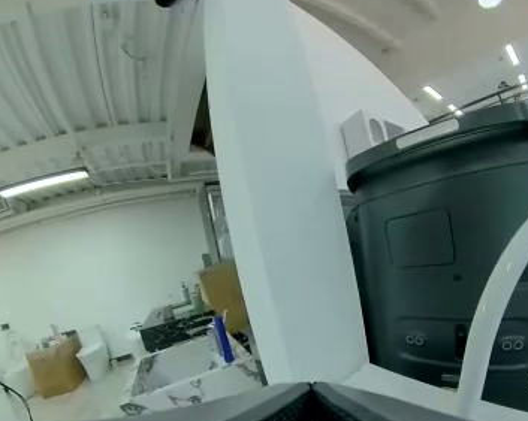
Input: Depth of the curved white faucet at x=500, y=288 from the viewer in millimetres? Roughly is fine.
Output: 73 millimetres
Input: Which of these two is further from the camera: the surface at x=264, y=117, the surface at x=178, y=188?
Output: the surface at x=178, y=188
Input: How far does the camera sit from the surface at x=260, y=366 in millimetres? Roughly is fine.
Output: 637 millimetres
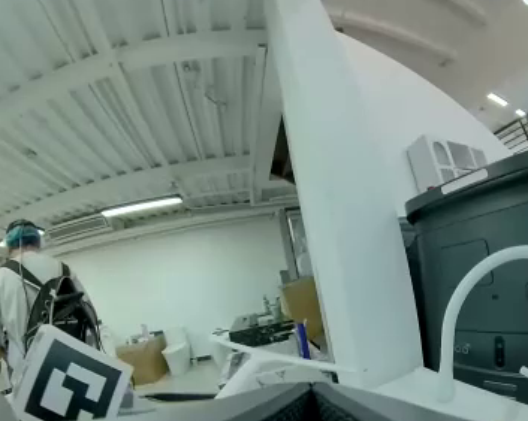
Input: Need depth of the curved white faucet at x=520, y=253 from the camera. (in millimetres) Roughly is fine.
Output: 149 millimetres
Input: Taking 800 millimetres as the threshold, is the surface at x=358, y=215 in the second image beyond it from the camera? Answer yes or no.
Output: no
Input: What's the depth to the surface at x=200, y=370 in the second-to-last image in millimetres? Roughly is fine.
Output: 890 millimetres
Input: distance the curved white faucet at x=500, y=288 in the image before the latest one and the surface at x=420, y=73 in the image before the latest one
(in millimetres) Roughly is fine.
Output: 6362 millimetres
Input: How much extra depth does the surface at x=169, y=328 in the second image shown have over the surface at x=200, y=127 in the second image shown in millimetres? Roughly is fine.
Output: 1194 millimetres
